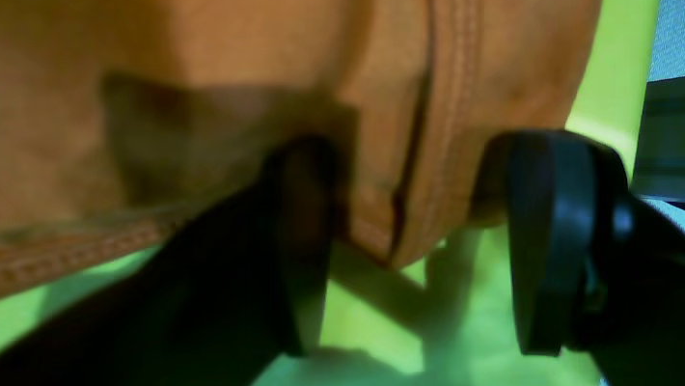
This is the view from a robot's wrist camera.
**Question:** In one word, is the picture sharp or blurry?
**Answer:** Blurry

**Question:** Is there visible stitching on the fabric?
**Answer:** Yes, there are lines of stitching along its seams.

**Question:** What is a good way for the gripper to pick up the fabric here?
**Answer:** Pinch a fold or edge gently.

**Question:** what depth is pixel (178, 97) at
Tell me briefly.
**Answer:** Maybe 11.4cm.

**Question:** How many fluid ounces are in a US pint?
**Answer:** 16 fluid ounces

